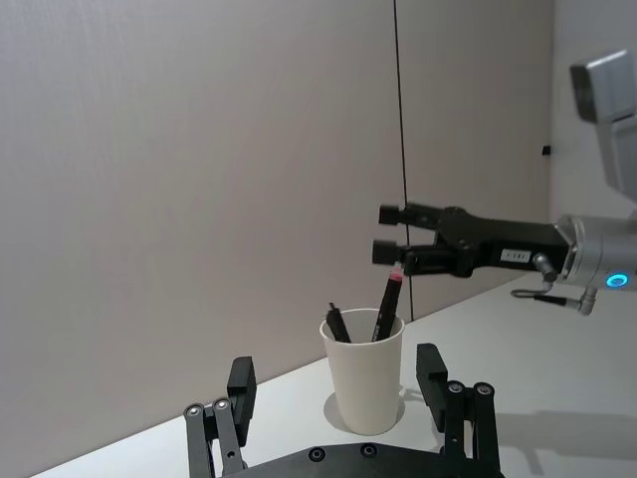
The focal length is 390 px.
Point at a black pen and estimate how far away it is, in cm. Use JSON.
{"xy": [334, 319], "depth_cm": 41.1}
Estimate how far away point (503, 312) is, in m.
0.670
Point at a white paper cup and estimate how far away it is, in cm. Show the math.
Position in the image: (365, 367)
Endpoints: (361, 309), (361, 434)
Size in pixels = 434 − 309 = 125 px
True size ≈ 13.2 cm
Distance from the camera = focal length × true size ÷ size in pixels = 390 × 13.2 ÷ 125 = 41.2 cm
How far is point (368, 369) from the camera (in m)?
0.386
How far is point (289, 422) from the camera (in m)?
0.446
